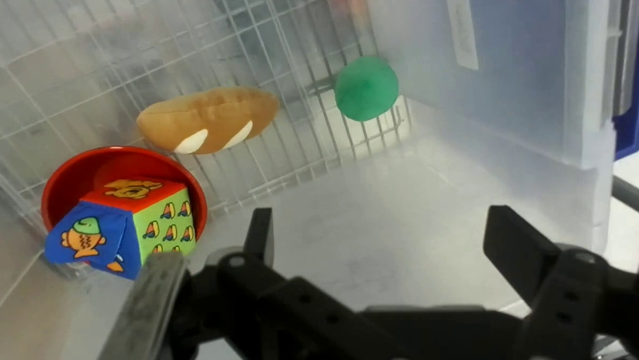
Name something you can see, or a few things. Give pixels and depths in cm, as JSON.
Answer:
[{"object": "red bowl", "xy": [49, 200], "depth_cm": 38.8}, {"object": "brown bread-shaped toy", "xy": [209, 118], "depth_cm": 38.8}, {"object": "colourful cube", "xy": [164, 222], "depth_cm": 39.3}]

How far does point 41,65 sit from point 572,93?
44.7cm

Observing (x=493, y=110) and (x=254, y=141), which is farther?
(x=254, y=141)

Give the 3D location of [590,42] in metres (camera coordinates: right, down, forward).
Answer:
(0.138, -0.070, 0.203)

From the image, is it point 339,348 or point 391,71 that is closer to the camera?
point 339,348

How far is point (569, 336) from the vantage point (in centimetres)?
7.8

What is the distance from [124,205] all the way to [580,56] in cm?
36.7

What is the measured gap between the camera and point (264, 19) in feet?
1.318

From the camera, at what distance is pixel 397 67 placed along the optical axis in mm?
437

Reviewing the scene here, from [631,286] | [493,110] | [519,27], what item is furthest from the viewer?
[493,110]

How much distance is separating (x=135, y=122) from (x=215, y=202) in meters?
0.135

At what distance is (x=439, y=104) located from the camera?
0.388m

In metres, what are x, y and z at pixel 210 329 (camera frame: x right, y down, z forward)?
(-0.032, 0.044, 0.114)

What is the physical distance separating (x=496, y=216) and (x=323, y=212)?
1.073 ft

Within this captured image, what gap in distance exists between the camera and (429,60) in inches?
14.48

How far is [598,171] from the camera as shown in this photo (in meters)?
0.247

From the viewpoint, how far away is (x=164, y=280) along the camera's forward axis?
0.103m

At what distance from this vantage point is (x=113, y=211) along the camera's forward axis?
361 millimetres
